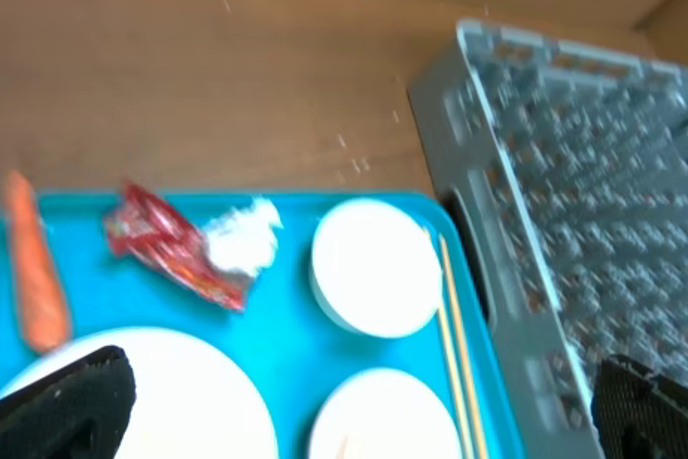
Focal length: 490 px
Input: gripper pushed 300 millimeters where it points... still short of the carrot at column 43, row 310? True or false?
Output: false
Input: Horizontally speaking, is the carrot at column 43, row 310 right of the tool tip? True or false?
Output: false
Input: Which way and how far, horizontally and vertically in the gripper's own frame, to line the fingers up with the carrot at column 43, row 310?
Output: 212 millimeters left; 132 millimeters down
